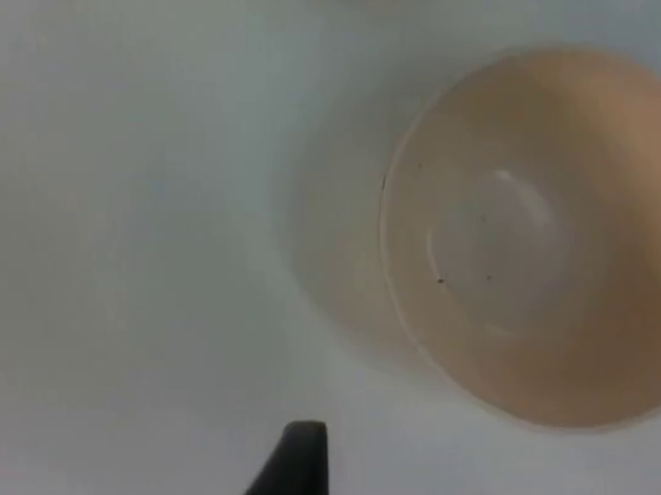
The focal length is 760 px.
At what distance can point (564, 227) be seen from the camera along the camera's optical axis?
13.60 inches

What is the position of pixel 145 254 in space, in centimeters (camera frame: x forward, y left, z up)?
(31.7, 7.6, -0.3)

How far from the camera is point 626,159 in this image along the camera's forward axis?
1.027 ft

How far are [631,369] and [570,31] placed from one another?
159 mm

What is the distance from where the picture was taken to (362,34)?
34.0 cm

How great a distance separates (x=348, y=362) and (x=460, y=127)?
0.370ft

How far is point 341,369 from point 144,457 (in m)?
0.09

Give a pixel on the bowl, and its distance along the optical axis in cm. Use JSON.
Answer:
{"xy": [557, 232], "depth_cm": 34.6}

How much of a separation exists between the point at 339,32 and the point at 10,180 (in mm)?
151

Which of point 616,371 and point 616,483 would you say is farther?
point 616,483

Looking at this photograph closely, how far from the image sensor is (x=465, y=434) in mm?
332

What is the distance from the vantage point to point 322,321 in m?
0.33

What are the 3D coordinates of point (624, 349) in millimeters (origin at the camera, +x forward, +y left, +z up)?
(309, -120, -42)

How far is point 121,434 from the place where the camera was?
1.017 ft

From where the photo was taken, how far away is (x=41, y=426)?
0.31 metres

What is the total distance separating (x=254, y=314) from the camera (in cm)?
32.2
